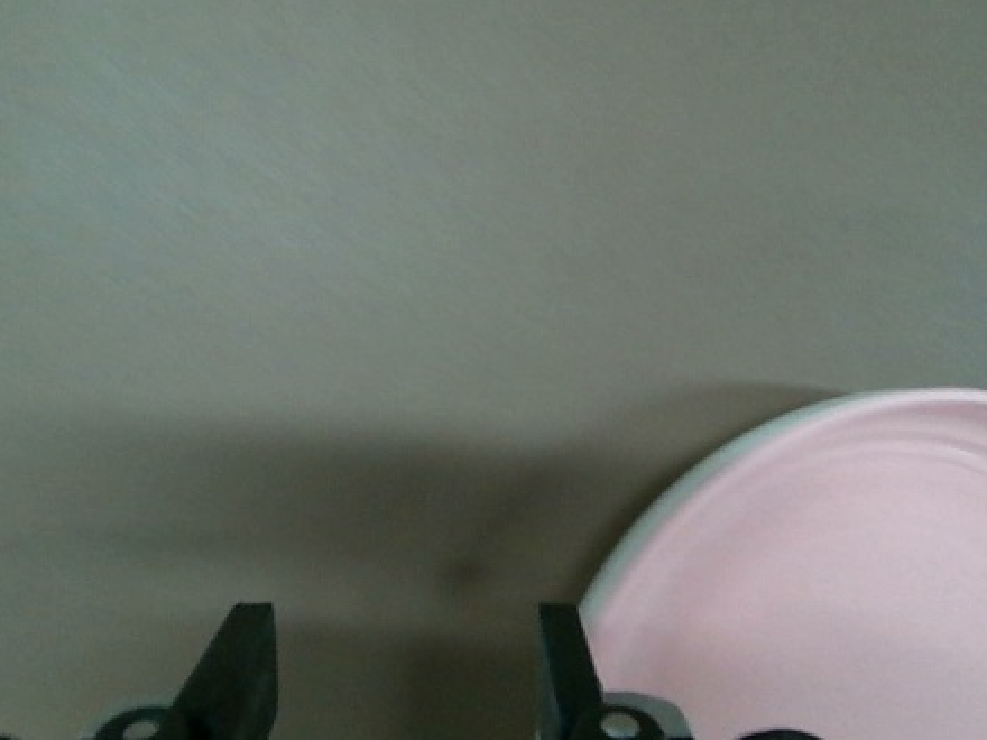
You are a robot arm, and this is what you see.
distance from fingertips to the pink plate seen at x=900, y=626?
15.2 cm
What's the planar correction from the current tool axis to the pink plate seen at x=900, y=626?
right by 13.2 cm and down by 2.8 cm
